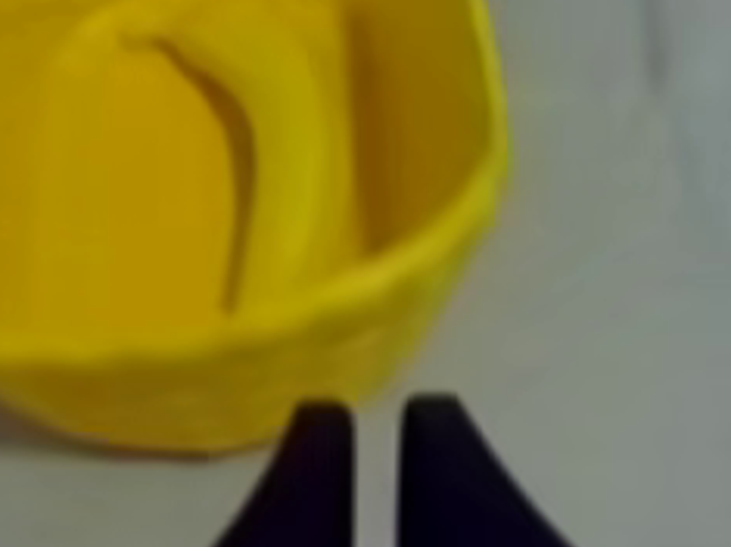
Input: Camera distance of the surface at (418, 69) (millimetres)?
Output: Around 413 millimetres
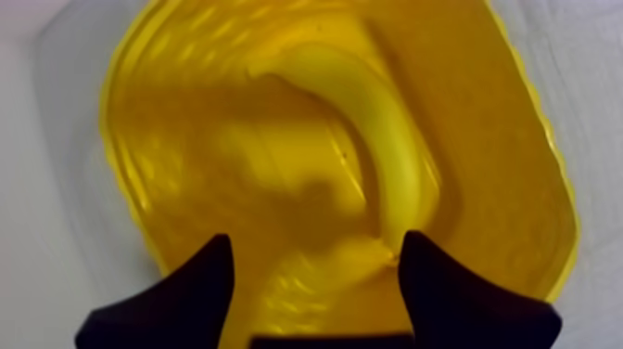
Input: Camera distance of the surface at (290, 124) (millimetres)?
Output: Around 257 millimetres
